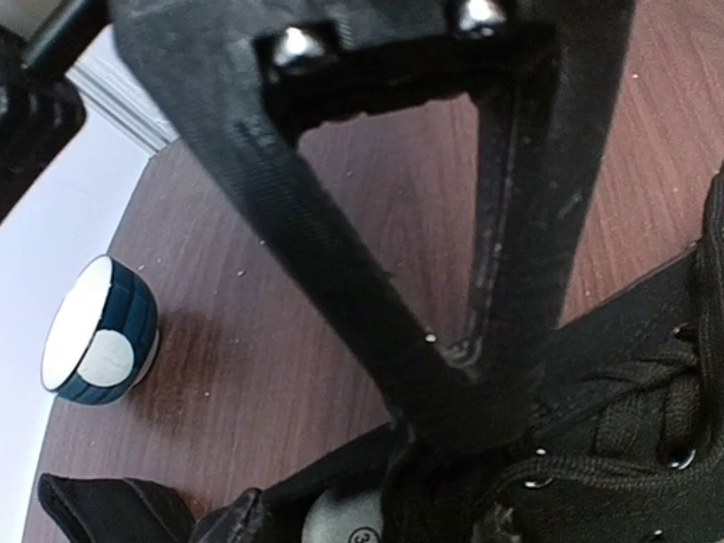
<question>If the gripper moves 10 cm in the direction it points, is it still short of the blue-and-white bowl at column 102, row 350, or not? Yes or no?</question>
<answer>yes</answer>
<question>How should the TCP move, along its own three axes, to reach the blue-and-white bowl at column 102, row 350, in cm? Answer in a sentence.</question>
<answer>In the gripper frame, the offset from the fingertips to the blue-and-white bowl at column 102, row 350 is 17.5 cm to the left, 7.1 cm down and 15.7 cm forward.</answer>
